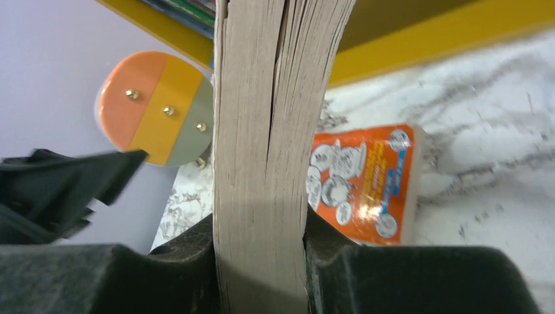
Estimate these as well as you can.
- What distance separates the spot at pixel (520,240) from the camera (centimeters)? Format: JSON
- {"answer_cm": 22.5}
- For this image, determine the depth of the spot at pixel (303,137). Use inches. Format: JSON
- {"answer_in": 3.0}
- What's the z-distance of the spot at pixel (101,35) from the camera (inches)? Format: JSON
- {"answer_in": 27.5}
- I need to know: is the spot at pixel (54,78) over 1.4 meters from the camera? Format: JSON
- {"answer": false}
